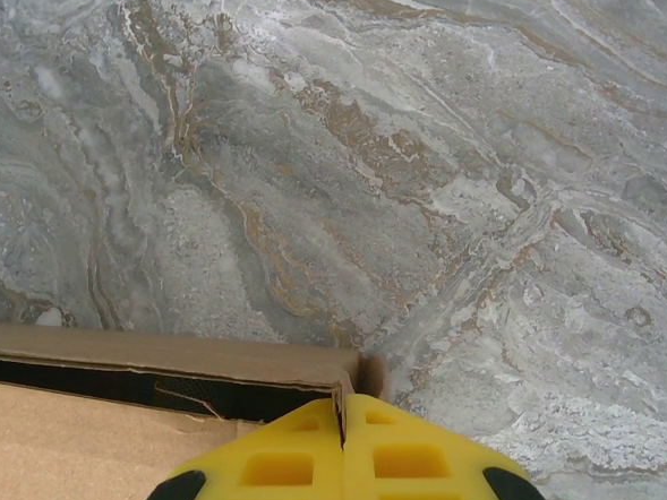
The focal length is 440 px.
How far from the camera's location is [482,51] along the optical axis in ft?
0.985

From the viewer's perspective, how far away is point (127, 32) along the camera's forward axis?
0.333 meters

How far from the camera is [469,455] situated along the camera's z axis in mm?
67

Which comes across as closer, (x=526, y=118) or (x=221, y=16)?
(x=526, y=118)

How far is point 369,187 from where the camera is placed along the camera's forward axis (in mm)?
292

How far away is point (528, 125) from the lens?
0.288m

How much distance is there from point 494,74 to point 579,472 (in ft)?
0.832

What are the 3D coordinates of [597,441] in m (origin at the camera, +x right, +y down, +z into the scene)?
(0.153, 0.111, 0.250)

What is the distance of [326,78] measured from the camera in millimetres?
309

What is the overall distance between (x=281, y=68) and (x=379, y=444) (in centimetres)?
29.4

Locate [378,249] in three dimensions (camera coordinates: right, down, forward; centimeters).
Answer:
(2.9, 0.0, 28.4)

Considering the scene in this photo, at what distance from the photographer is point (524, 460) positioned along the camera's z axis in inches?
9.95

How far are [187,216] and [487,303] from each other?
205mm

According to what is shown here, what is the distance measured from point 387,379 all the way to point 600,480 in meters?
0.132

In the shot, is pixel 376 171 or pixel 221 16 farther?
pixel 221 16

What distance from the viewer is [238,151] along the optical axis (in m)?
0.307

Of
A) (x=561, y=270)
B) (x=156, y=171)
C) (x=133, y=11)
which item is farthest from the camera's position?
(x=133, y=11)

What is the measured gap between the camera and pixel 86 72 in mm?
331

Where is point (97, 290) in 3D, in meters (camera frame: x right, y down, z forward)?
(-0.160, 0.027, 0.300)

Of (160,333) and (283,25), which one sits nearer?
(160,333)

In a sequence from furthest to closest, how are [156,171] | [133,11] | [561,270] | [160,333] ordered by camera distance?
1. [133,11]
2. [156,171]
3. [160,333]
4. [561,270]

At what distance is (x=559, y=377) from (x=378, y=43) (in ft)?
0.816

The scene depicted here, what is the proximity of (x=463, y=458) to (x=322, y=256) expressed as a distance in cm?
22.4
